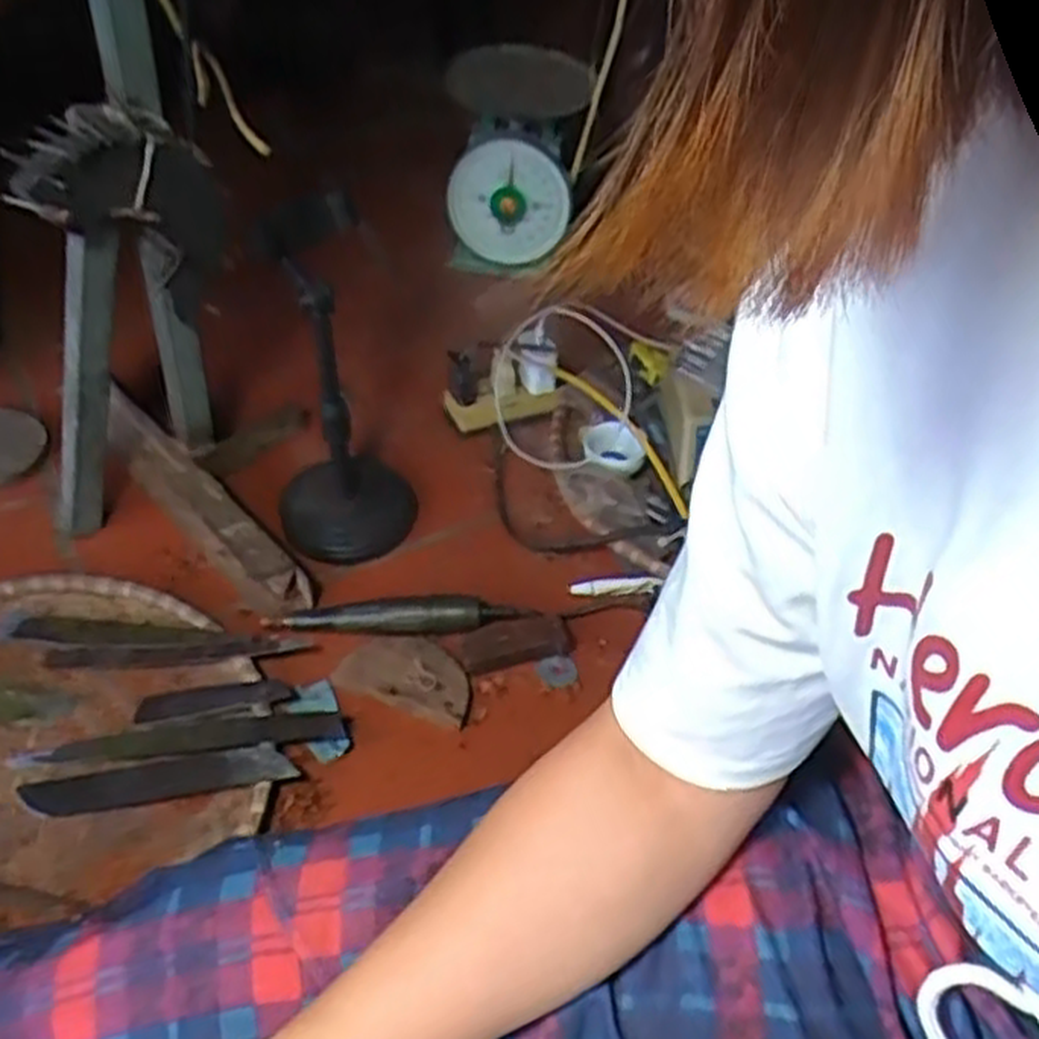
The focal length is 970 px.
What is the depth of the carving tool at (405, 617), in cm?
73.6
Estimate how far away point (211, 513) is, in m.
0.778
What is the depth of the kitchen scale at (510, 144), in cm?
104.2
